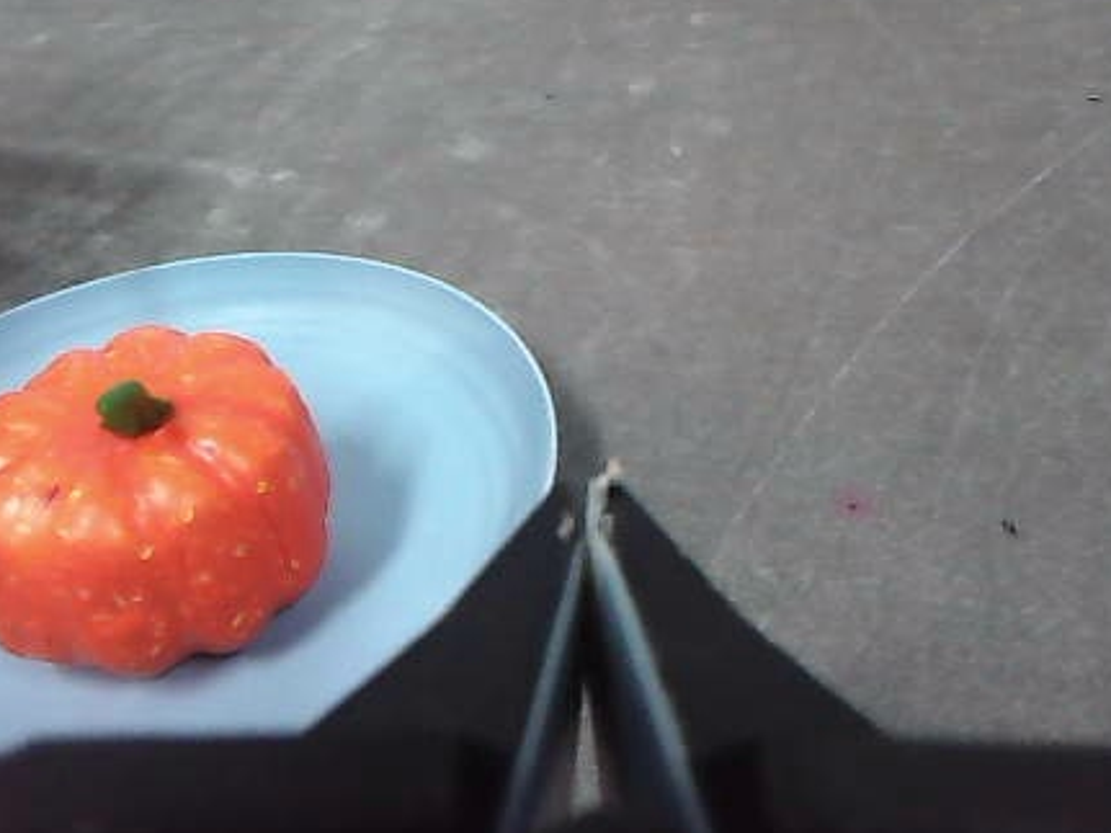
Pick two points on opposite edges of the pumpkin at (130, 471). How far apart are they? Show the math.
Actual span ≈ 7.4 cm
Opposite edges: (86, 350), (196, 653)
Span in the image = √((196 - 86)² + (653 - 350)²) = 322 px
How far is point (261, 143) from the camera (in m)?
0.492
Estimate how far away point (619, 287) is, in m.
0.383
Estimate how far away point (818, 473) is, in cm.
30.4
